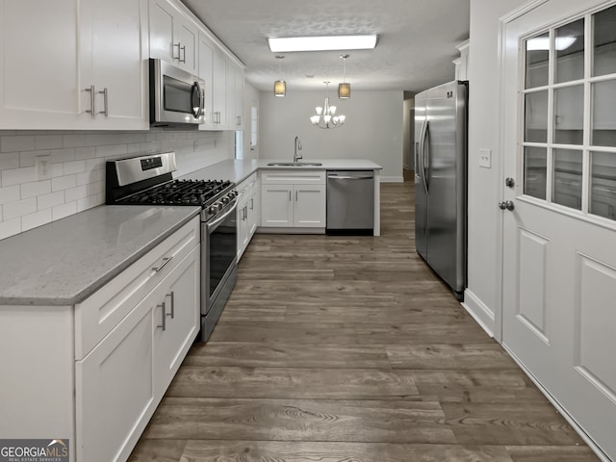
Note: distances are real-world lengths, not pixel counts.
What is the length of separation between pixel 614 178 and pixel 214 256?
2.19 meters

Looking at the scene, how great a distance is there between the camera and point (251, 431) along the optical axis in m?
2.09

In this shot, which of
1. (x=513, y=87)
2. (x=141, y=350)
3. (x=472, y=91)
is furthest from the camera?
(x=472, y=91)

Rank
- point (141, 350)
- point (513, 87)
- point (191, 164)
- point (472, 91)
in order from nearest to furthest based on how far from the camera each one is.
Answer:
point (141, 350) < point (513, 87) < point (472, 91) < point (191, 164)

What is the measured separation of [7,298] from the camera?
51.1 inches

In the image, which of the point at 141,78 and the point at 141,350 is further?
the point at 141,78

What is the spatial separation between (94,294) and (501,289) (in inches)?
92.7

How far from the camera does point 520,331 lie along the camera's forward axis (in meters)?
2.71

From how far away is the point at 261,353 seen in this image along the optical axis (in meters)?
2.89

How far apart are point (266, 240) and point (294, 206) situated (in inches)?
23.9

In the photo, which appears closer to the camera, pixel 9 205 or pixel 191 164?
pixel 9 205

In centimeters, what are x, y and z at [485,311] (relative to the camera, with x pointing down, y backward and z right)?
(53, -328, 117)

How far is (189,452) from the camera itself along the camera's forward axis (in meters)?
1.94

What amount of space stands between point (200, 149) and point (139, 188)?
2.20 meters

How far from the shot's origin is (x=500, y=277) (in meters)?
2.99

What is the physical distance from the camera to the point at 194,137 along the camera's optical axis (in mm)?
5227

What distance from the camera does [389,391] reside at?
244 cm

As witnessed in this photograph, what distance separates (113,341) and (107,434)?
291 mm

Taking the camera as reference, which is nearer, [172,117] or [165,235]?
[165,235]

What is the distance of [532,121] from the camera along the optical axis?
260 cm

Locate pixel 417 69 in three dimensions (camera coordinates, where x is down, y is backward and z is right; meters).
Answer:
(-2.69, -8.29, 1.82)

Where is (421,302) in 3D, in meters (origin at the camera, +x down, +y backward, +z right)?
(0.55, -3.81, 0.87)

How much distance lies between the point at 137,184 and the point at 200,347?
1.20 metres
